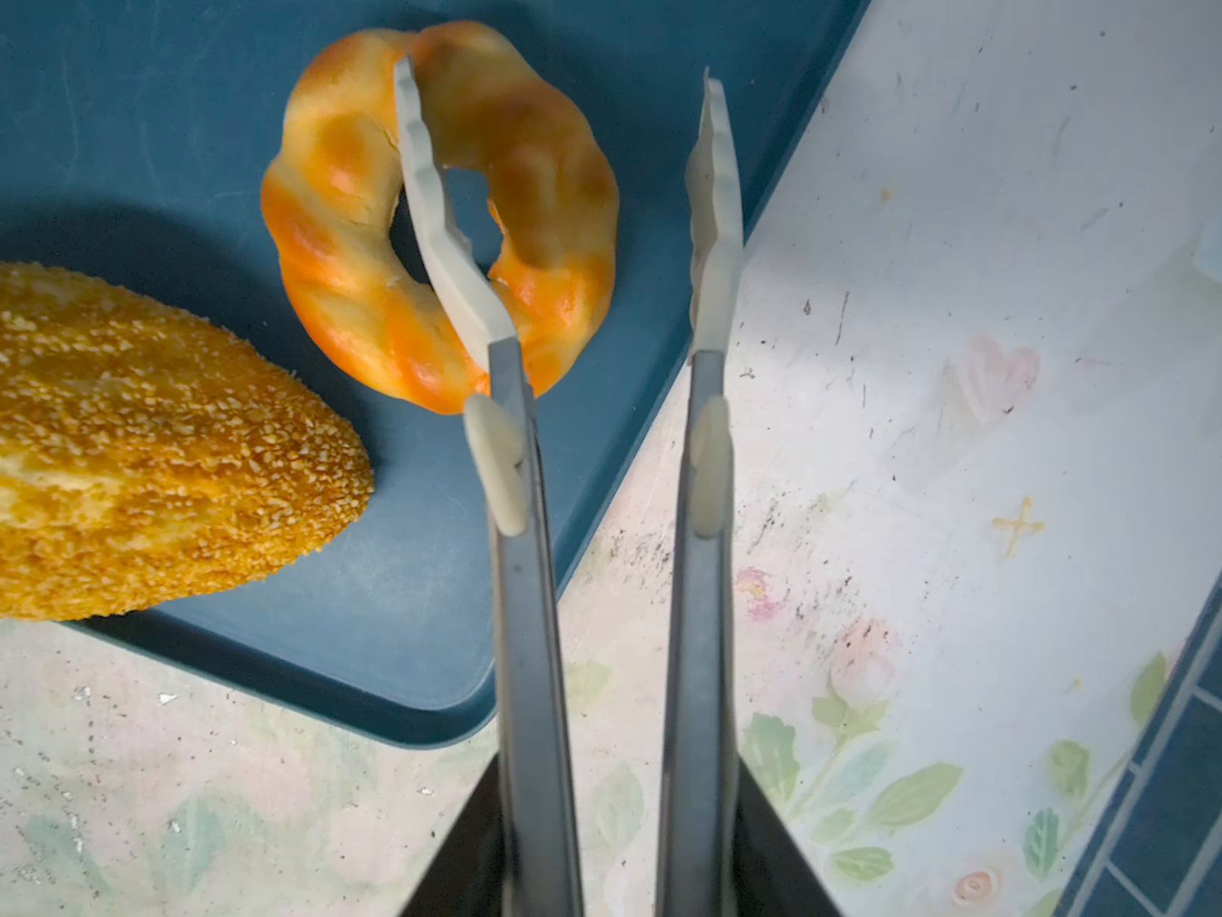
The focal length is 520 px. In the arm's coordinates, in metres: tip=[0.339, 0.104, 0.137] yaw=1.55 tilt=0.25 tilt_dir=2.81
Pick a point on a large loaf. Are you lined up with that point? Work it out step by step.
Large loaf: pixel (99, 466)
Going straight down, the gripper lands at: (580, 548)
Gap right in the picture ≈ -0.124 m
Gap up in the picture ≈ 0.043 m
Picture right, in the arm's axes = (cos(yaw), sin(yaw)) = (cos(1.55), sin(1.55)) = (0.021, 1.000)
Picture up, in the arm's axes = (-sin(yaw), cos(yaw)) = (-1.000, 0.021)
Move = gap right × picture right + gap up × picture up = -0.124 × (0.021, 1.000) + 0.043 × (-1.000, 0.021) = (-0.046, -0.123) m
Target = tip + move = (0.339, 0.104) + (-0.046, -0.123) = (0.293, -0.019) m
Length of the move = √((-0.046)² + (-0.123)²) = 0.131 m
Lined up (within 0.02 m)? 0.131 ≥ 0.02, so no
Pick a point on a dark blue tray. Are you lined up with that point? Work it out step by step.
Dark blue tray: pixel (73, 131)
Going straight down, the gripper lands at: (580, 548)
Gap right in the picture ≈ -0.154 m
Gap up in the picture ≈ 0.132 m
Picture right, in the arm's axes = (cos(yaw), sin(yaw)) = (cos(1.55), sin(1.55)) = (0.021, 1.000)
Picture up, in the arm's axes = (-sin(yaw), cos(yaw)) = (-1.000, 0.021)
Move = gap right × picture right + gap up × picture up = -0.154 × (0.021, 1.000) + 0.132 × (-1.000, 0.021) = (-0.135, -0.151) m
Target = tip + move = (0.339, 0.104) + (-0.135, -0.151) = (0.204, -0.047) m
Length of the move = √((-0.135)² + (-0.151)²) = 0.203 m
Lined up (within 0.02 m)? 0.203 ≥ 0.02, so no
